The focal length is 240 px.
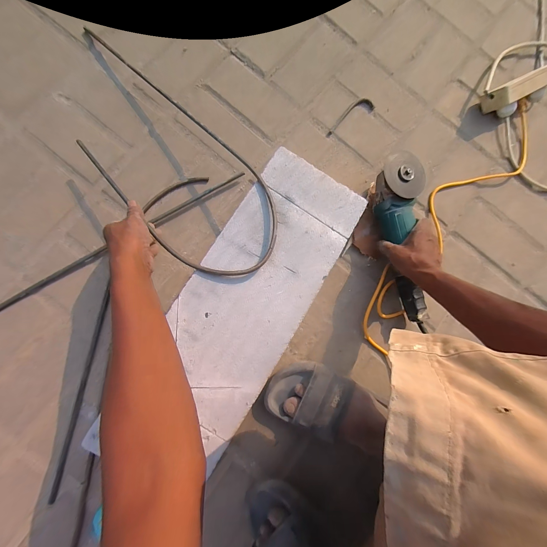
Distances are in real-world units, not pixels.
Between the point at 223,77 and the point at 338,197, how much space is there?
36.4cm

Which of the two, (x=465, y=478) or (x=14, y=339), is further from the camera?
(x=14, y=339)

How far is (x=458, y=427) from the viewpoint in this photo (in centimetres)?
11.1

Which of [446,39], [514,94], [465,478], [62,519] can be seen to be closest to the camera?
[465,478]

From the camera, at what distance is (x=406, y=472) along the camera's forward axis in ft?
0.370

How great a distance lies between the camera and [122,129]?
476 millimetres

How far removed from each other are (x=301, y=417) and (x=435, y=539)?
0.367 meters

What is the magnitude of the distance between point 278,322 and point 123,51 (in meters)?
0.608

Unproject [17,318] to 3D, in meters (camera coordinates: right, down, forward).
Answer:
(-0.466, 0.082, 0.435)

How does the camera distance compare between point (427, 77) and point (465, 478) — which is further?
point (427, 77)

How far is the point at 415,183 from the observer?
454 millimetres

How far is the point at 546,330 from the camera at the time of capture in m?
0.254

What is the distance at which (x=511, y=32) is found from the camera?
58.6 cm

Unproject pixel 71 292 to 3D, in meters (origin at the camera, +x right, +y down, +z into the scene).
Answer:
(-0.378, 0.035, 0.448)

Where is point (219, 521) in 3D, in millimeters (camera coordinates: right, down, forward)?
(-99, 454, 438)

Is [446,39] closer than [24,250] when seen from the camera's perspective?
No

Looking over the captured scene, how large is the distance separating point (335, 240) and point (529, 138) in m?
0.584

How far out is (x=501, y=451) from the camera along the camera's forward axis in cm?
9.9

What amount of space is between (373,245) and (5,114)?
2.477 ft

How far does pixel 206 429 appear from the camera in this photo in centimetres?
38.8

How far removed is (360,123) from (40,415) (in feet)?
2.834

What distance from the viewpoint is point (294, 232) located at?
433 millimetres

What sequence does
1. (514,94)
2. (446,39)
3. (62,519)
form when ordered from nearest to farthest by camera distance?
(62,519) → (514,94) → (446,39)
